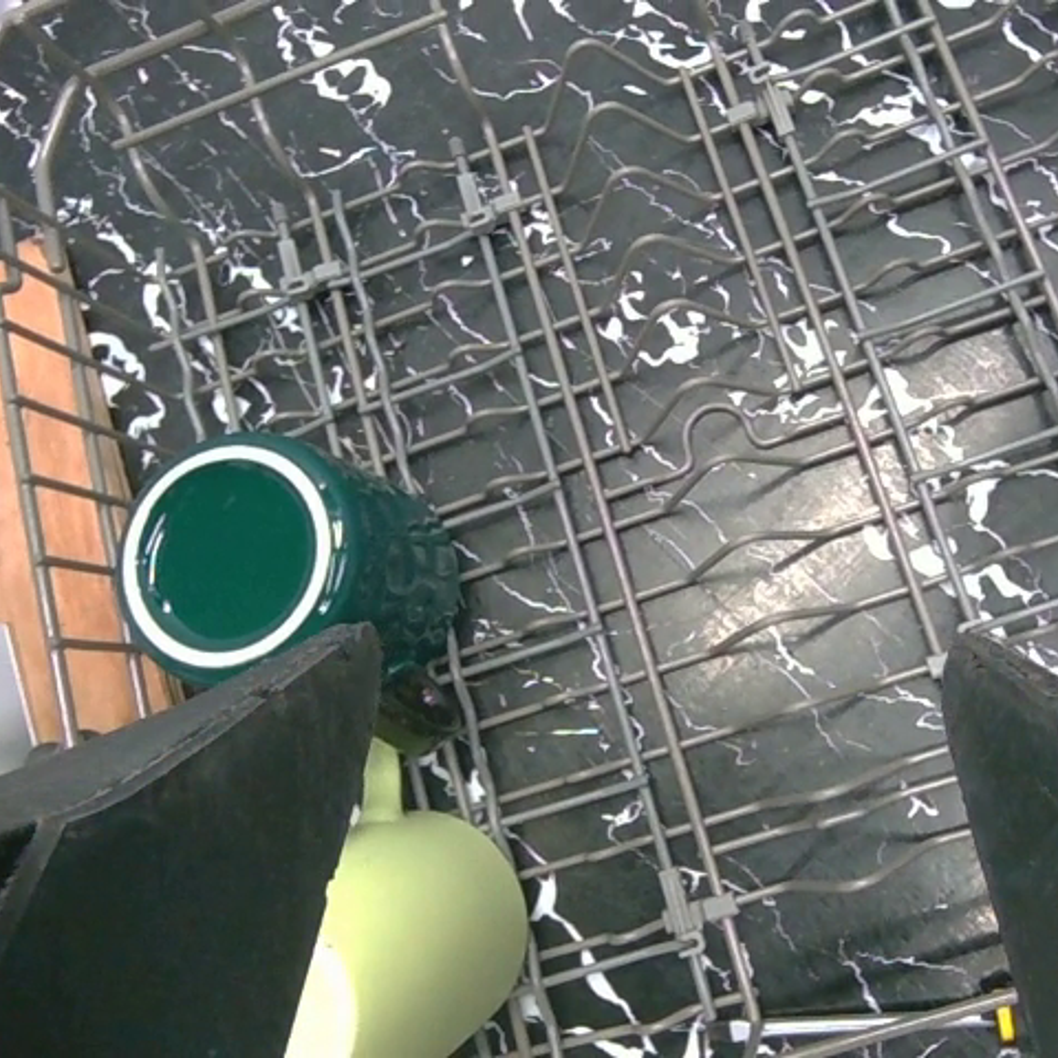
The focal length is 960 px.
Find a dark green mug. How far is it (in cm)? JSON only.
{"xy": [283, 549], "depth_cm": 28.9}
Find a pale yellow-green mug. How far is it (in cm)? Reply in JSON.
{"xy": [419, 948], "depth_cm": 26.9}
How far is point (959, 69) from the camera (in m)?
0.380
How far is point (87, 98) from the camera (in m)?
0.456
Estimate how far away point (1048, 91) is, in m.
0.373
